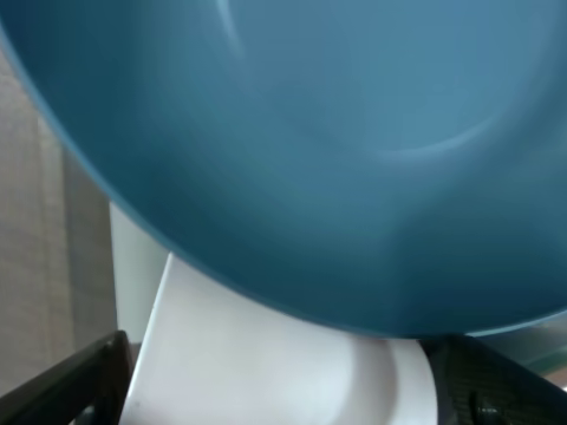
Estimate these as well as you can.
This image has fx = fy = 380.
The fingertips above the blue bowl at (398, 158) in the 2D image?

no

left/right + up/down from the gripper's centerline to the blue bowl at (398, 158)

right: 36 millimeters, up: 31 millimeters

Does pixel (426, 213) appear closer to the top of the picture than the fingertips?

yes

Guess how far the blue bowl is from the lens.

139 millimeters

